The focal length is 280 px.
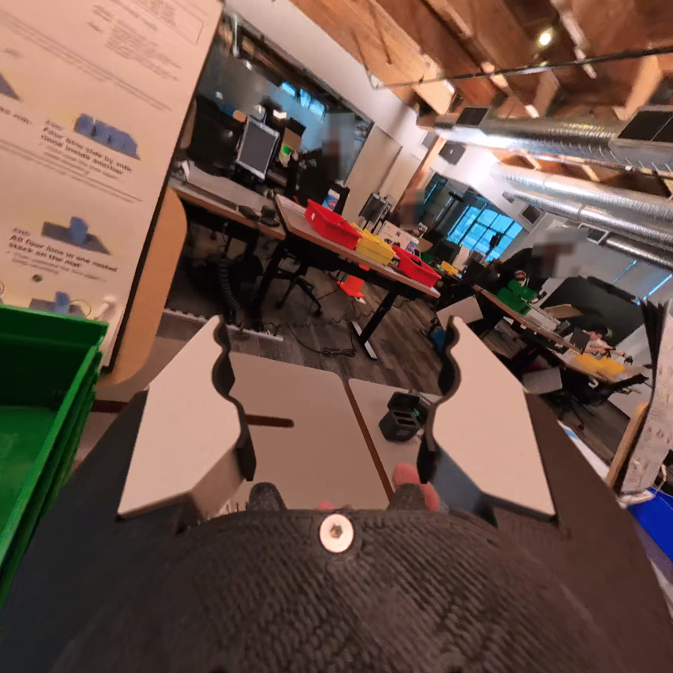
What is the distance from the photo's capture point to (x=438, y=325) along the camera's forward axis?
4.09m

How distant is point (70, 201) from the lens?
269 millimetres

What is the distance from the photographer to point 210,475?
0.206ft

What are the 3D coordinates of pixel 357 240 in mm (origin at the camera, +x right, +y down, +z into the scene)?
(129, -602, 1774)

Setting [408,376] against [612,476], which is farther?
[408,376]

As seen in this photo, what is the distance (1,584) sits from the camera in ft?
0.48

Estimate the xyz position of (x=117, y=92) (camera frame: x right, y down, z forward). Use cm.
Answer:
(-21.3, -23.8, 27.5)

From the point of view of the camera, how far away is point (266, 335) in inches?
75.55

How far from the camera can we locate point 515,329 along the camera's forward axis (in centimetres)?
286.9

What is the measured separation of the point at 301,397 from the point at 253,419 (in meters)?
0.12

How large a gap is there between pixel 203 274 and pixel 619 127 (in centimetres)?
413.7

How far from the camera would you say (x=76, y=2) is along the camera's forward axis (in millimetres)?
256

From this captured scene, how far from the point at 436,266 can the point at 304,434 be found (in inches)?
198.74

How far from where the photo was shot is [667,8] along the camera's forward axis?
2383mm

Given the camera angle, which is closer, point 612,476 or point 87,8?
point 87,8

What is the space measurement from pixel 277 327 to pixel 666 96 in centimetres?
479.3

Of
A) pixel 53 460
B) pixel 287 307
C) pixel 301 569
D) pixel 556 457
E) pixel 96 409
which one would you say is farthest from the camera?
pixel 287 307

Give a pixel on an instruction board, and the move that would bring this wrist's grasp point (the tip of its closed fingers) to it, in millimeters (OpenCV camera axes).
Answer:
[91, 164], offset (-236, -151, 119)
